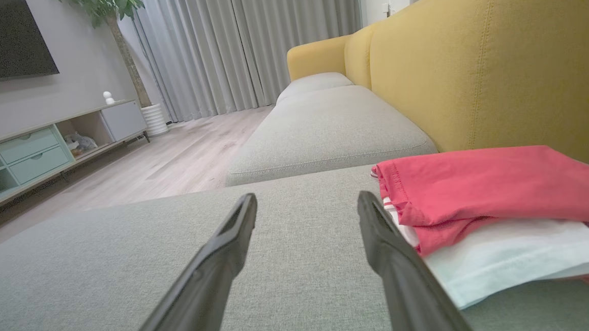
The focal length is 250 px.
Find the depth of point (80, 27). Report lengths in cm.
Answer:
261.0 cm
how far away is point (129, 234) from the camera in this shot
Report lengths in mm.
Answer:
362 mm
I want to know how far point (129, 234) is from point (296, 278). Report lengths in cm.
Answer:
27.7 cm
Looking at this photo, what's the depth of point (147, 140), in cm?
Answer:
287.1 cm
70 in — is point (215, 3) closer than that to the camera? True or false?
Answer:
false
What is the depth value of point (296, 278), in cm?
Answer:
22.2 cm
